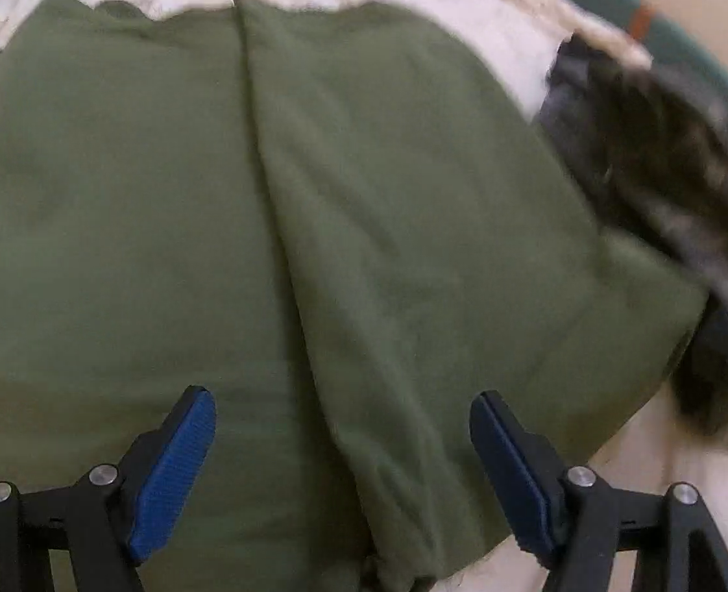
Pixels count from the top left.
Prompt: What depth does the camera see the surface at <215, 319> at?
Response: 15.2 cm

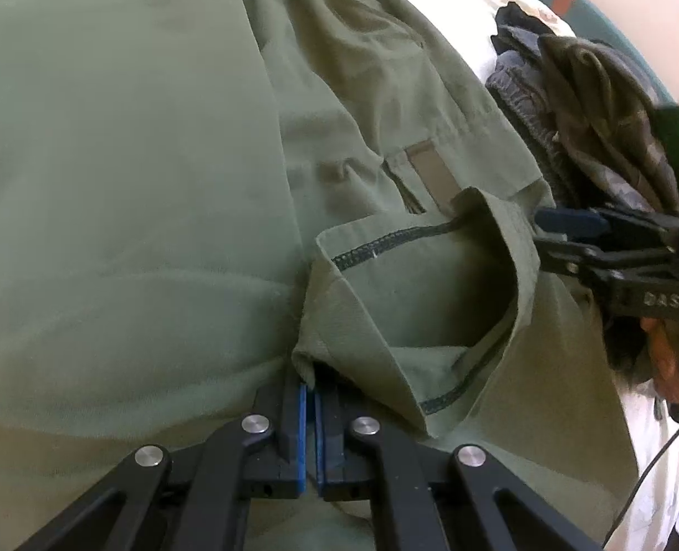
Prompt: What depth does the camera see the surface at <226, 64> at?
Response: 14.4 cm

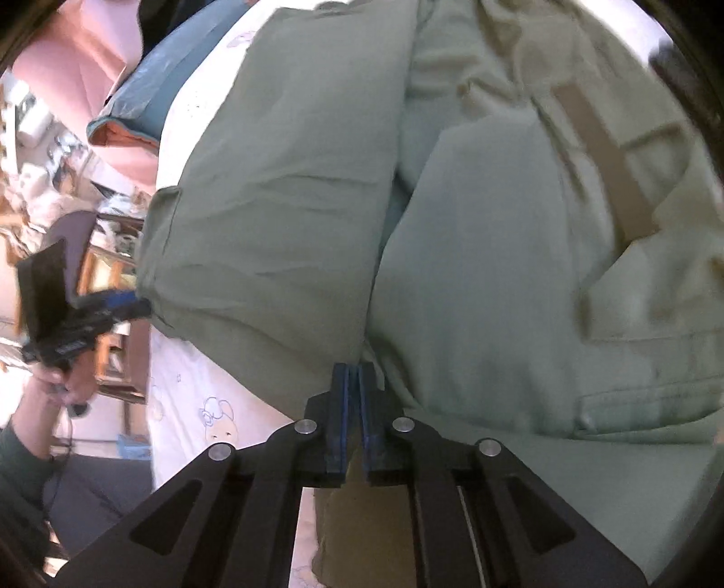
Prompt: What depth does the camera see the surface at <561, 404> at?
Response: 10.5 cm

